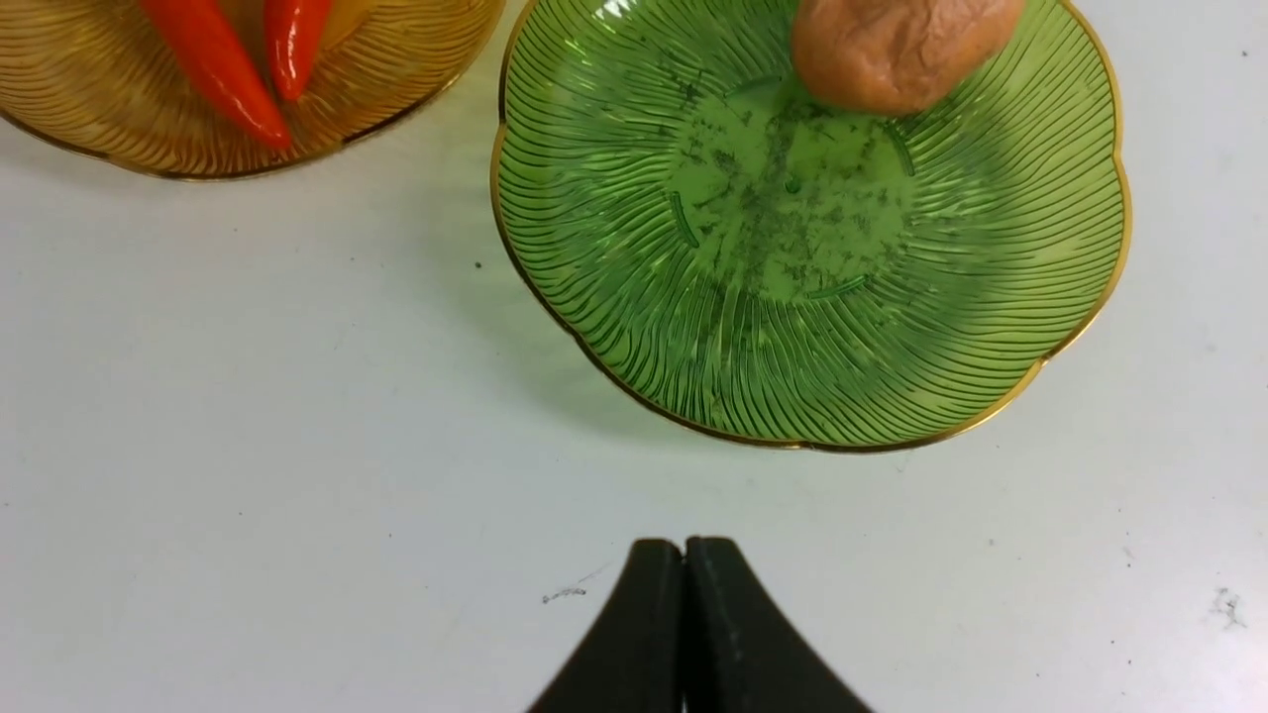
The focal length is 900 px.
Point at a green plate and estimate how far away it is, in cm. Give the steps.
Location: (816, 268)
Edges: (499, 225), (1128, 225)
Size in pixels = 1128 - 499 = 629 px
Actual size: about 24.4 cm
Distance from the camera = focal length * actual size / size in pixels = 900 * 24.4 / 629 = 34.9 cm
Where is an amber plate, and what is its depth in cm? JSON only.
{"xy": [99, 97], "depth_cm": 38.0}
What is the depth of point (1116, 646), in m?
0.341
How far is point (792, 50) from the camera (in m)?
0.379
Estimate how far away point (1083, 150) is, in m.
0.368
